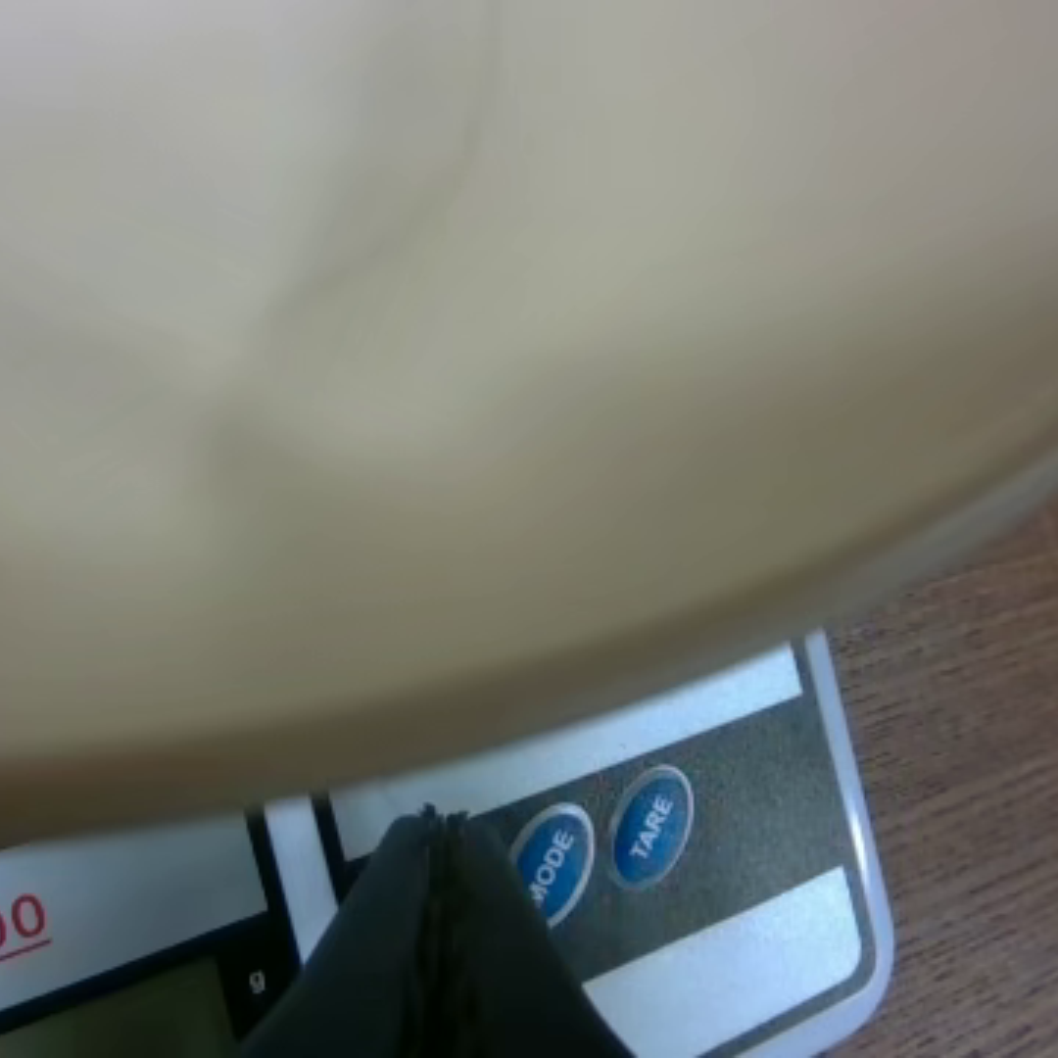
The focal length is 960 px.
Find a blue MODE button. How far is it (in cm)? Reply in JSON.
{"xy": [553, 850], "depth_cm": 11.3}
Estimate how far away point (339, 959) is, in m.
0.065
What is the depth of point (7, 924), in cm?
9.2
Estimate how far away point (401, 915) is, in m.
0.073
